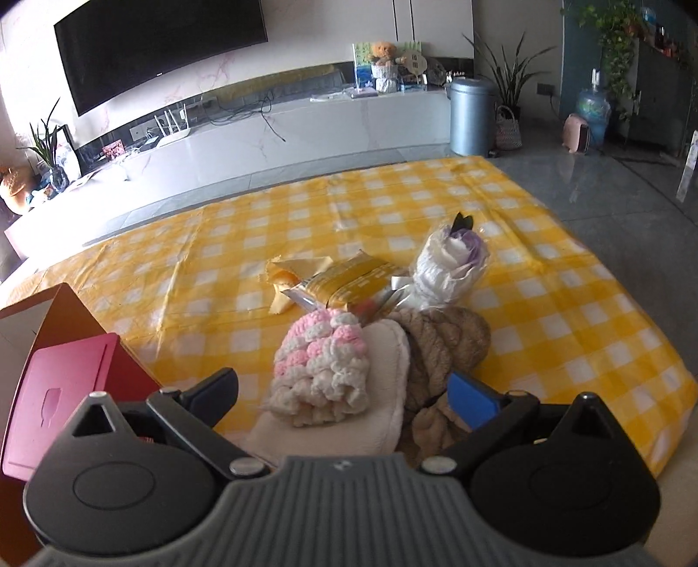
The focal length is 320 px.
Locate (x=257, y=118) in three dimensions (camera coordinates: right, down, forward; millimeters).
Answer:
(-413, -826, 1346)

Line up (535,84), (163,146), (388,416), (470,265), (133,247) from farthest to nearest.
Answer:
(535,84)
(163,146)
(133,247)
(470,265)
(388,416)

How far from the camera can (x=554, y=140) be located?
1589 millimetres

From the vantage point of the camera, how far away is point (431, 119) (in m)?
1.48

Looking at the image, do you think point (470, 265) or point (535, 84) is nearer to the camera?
point (470, 265)

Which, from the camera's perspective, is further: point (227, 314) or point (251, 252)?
point (251, 252)

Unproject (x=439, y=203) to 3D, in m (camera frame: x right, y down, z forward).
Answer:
(0.131, -0.127, 0.432)

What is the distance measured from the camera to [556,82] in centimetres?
151.7

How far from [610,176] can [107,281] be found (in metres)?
2.12

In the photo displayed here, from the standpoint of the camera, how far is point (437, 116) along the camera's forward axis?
1466 mm

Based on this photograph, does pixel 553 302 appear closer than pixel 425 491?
No

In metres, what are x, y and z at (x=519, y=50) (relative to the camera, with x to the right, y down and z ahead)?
(1.065, -1.486, 1.362)

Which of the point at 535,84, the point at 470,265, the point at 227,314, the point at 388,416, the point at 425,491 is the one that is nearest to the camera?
the point at 425,491

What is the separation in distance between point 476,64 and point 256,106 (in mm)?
1284

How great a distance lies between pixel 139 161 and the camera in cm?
133.9

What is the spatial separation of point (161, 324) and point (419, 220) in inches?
13.43

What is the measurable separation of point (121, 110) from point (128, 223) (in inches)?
27.06

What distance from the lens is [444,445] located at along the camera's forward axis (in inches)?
7.03

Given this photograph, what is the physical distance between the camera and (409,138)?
5.032 ft

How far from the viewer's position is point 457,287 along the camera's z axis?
0.724 ft

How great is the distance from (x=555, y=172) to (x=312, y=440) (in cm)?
167.4

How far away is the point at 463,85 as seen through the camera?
1.21 m

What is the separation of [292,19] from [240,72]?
0.40 m
